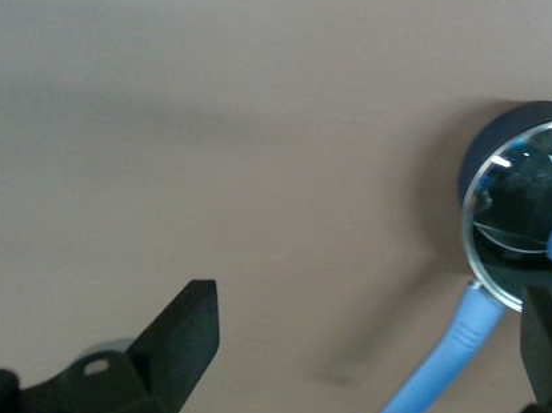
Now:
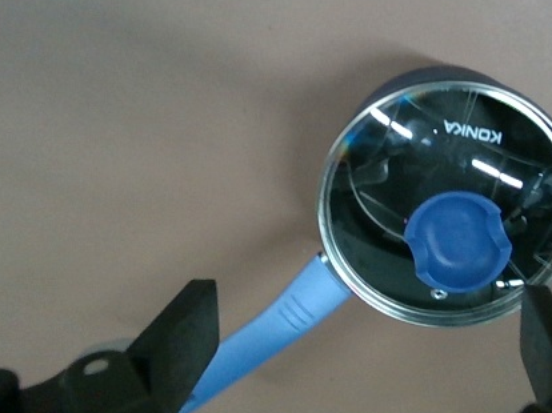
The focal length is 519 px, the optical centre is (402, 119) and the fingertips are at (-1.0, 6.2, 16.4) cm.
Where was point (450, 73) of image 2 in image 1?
[538, 113]
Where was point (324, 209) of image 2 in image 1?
[471, 248]
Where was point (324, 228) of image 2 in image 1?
[475, 262]
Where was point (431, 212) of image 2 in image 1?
out of view
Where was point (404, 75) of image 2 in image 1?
[497, 120]
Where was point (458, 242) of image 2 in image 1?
out of view
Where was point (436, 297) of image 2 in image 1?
out of view
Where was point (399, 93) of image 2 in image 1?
[508, 143]
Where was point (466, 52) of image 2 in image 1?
[540, 88]
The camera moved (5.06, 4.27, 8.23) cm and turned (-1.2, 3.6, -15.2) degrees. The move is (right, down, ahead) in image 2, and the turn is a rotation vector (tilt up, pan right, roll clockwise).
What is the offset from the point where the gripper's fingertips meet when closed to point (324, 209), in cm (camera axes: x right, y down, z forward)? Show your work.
In image 1: (471, 248)
Lens distortion: small
Corrected for the turn = (471, 248) rotated by (1.2, -3.6, 15.2) degrees = (404, 245)
Parallax in x = 404 - 324 = 80 px
Pixels from centre = 404 - 402 = 2 px
Depth = (focal length * move right - pixels from centre * move ahead) / parallax = (519 * 5.06 - 2 * 8.23) / 80 = (2626.14 - 16.46) / 80 = 2609.68 / 80 = 32.6 cm
Right of the camera = (x - centre x) * depth / focal length = (324 - 402) * 32.6 / 519 = -4.9 cm
Down from the camera = (y - centre y) * depth / focal length = (209 - 119) * 32.6 / 519 = 5.7 cm
Offset = (right, down, depth) - fingertips = (-4.9, 5.7, 32.6) - (-1.0, 6.2, 16.4) = (-3.9, -0.5, 16.2) cm
Would closing now pinch that exact spot? no
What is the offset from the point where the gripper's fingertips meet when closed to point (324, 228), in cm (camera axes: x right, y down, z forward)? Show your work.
In image 1: (475, 262)
Lens distortion: small
Corrected for the turn = (475, 262) rotated by (1.2, -3.6, 15.2) degrees = (404, 260)
Parallax in x = 404 - 324 = 80 px
Pixels from centre = 404 - 402 = 2 px
Depth = (focal length * move right - pixels from centre * move ahead) / parallax = (519 * 5.06 - 2 * 8.23) / 80 = (2626.14 - 16.46) / 80 = 2609.68 / 80 = 32.6 cm
Right of the camera = (x - centre x) * depth / focal length = (324 - 402) * 32.6 / 519 = -4.9 cm
Down from the camera = (y - centre y) * depth / focal length = (228 - 119) * 32.6 / 519 = 6.8 cm
Offset = (right, down, depth) - fingertips = (-4.9, 6.8, 32.6) - (-1.0, 6.2, 16.4) = (-3.9, 0.6, 16.2) cm
Would closing now pinch that exact spot? no
